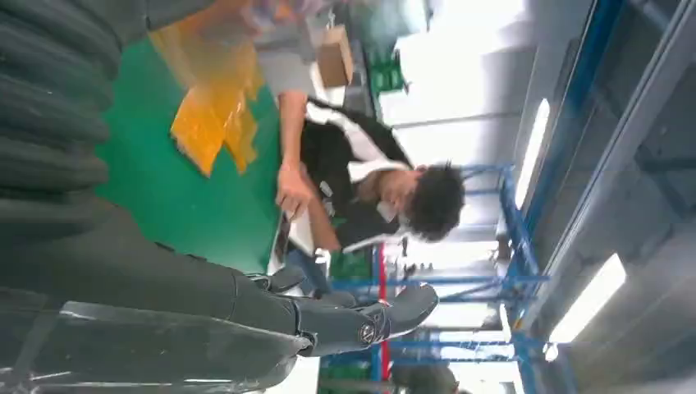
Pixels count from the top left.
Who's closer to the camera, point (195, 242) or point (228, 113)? point (195, 242)
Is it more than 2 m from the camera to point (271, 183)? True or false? false
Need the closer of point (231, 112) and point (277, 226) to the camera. point (231, 112)
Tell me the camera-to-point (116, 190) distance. ~0.486 m
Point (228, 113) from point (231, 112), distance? ~0.011 m
